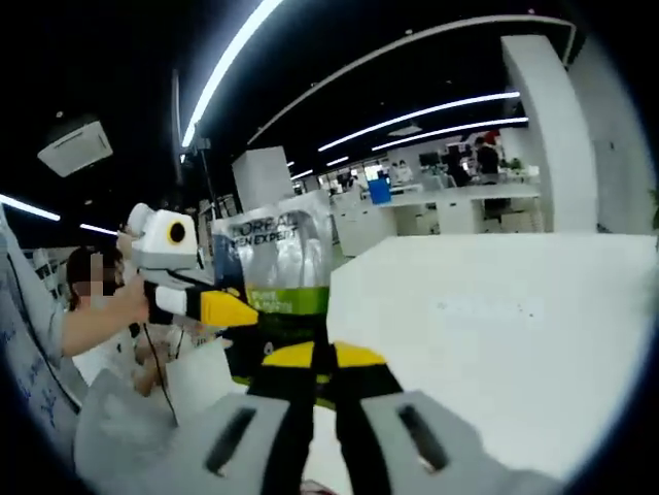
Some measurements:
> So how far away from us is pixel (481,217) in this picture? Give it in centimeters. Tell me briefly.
That's 205.2cm.
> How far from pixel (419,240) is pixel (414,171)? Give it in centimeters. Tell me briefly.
Straight line: 464.5cm.
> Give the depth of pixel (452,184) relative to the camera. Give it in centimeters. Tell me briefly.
313.3cm, roughly.
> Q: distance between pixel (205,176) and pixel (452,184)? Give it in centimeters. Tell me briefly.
Estimated: 368.3cm.
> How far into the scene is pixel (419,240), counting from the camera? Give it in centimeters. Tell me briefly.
Close to 95.3cm.
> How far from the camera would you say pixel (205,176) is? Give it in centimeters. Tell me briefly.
I'd say 65.7cm.
